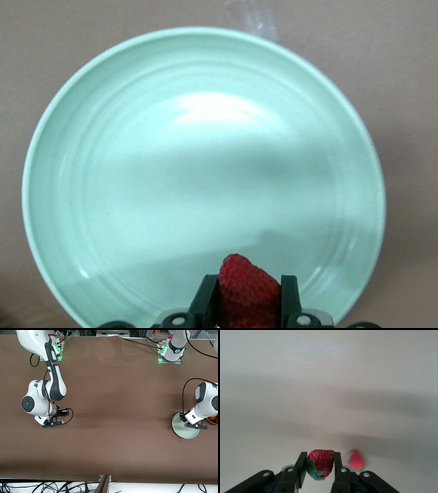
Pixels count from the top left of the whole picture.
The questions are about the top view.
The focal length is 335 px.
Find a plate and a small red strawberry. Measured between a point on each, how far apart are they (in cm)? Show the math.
Plate: at (104, 175), depth ≈ 19.9 cm
Small red strawberry: at (248, 300), depth ≈ 13.9 cm
Difference in the image plane ≈ 10.3 cm
Depth difference = 19.9 - 13.9 = 6.0 cm
Distance = √(difference in the image plane² + depth difference²) = √(10.3² + 6.0²) = 11.9 cm
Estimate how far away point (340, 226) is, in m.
0.198
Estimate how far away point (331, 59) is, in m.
0.195
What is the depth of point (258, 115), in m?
0.194
